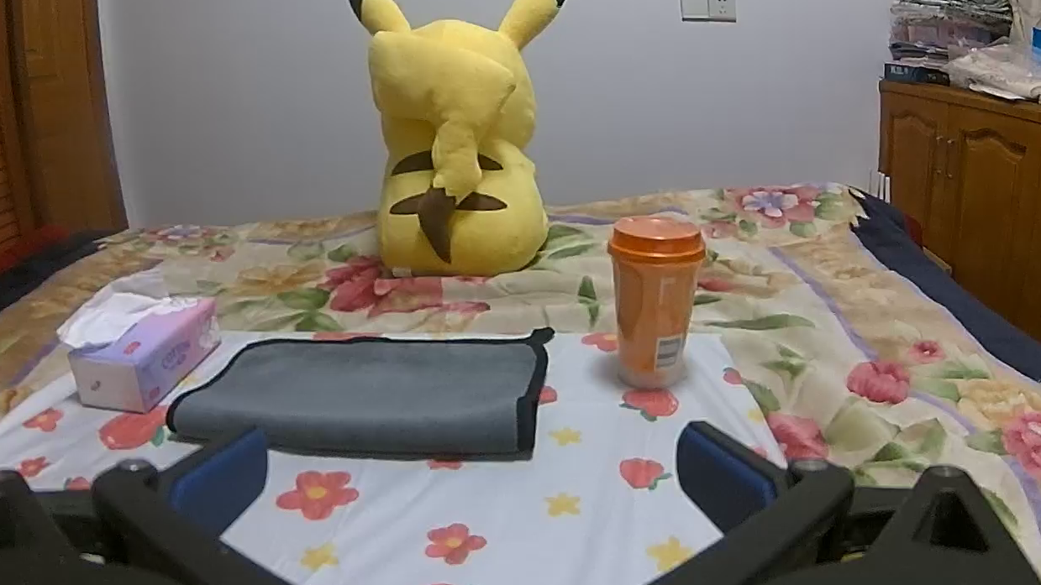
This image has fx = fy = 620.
After rotating the image 180 degrees, does the yellow plush toy appear to the left of the orange cup?

no

For a time-of-flight sensor at the lens, would the orange cup or the yellow plush toy return its echo earlier? Answer the yellow plush toy or the orange cup.

the orange cup

To correct an aim that landed on the orange cup when the yellow plush toy was the target, which way in the image should it move, left or right?

left

If the arm drove the camera straight at either of the yellow plush toy or the orange cup at the same speed, which would leave more time to stop before impact?

the yellow plush toy

